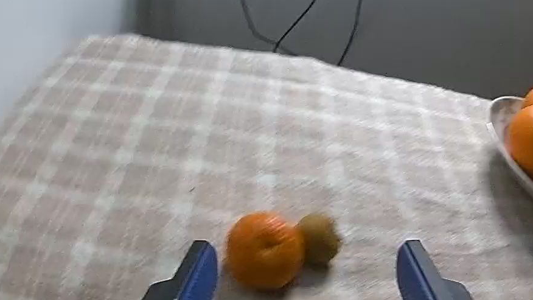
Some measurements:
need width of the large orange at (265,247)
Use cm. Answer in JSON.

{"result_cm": 3.7}

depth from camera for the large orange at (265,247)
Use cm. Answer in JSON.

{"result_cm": 16.9}

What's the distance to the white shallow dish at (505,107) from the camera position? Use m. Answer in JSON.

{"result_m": 0.336}

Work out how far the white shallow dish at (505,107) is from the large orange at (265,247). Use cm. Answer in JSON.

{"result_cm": 28.8}

